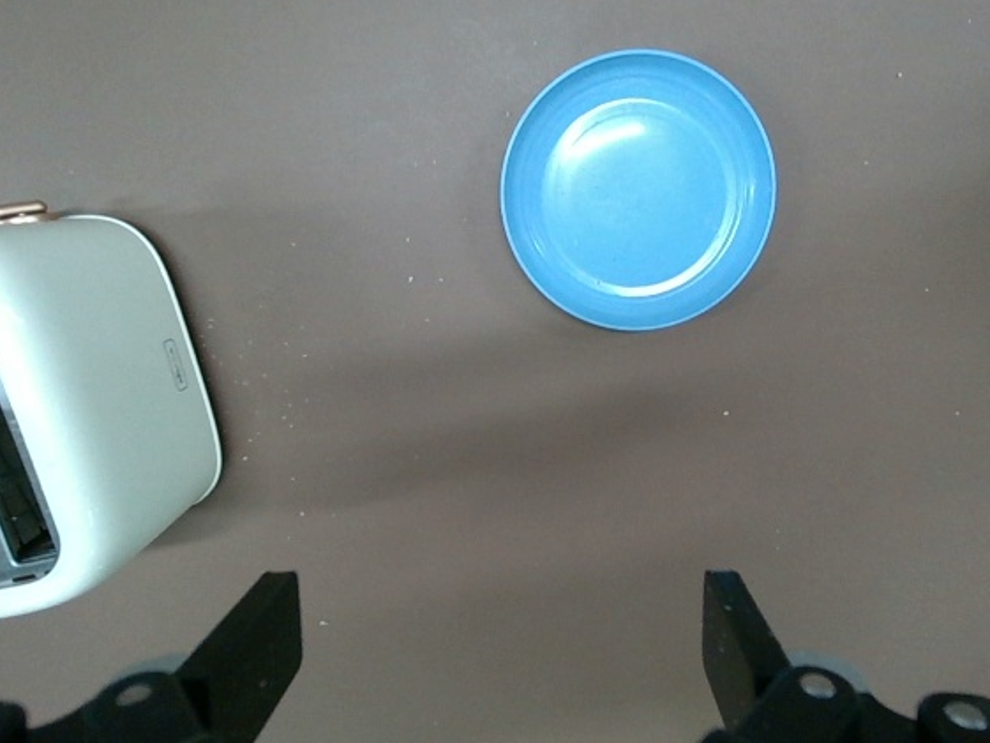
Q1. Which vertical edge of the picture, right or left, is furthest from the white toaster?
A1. right

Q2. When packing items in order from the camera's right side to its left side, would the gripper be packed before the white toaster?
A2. yes

